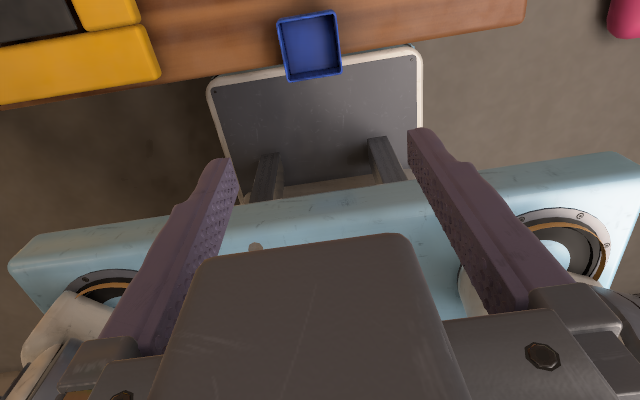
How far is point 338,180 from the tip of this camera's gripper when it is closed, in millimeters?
870

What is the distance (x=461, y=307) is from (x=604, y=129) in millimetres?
1269

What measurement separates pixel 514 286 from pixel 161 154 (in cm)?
130.3

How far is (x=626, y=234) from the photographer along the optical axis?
0.996 ft

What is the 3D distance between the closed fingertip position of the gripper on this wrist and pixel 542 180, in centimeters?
21.4

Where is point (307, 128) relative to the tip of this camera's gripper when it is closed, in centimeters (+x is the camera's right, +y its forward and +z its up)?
(-3.4, 79.6, 17.4)

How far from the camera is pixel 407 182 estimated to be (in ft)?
1.033

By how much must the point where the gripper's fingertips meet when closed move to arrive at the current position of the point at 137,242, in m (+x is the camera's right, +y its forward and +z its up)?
(-0.153, 0.133, -0.055)

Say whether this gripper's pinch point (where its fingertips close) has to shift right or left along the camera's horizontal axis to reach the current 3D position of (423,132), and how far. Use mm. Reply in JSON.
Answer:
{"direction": "right", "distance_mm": 44}

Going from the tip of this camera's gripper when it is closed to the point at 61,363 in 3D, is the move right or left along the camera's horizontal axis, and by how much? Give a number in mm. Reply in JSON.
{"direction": "left", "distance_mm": 168}

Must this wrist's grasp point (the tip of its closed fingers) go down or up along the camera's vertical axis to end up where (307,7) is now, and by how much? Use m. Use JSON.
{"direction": "up", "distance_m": 0.180}

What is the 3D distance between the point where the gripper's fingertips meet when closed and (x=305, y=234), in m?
0.134

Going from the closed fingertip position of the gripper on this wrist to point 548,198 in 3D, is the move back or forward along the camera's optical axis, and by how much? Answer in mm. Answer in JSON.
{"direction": "forward", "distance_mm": 114}

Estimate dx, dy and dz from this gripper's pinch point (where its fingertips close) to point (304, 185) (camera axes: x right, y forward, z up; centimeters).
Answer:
(-4.5, 87.3, 2.3)

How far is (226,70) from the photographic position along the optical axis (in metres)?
0.402

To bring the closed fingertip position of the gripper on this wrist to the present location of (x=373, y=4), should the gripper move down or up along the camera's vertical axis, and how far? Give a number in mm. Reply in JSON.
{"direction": "up", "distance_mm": 184}

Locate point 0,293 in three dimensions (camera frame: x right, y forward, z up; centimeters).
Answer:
(-138.6, 155.2, -40.6)

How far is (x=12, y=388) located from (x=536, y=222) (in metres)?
0.391

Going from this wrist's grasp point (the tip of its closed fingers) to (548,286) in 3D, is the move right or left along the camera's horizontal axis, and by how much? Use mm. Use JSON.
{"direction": "right", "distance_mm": 48}

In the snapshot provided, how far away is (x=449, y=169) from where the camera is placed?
0.124 metres
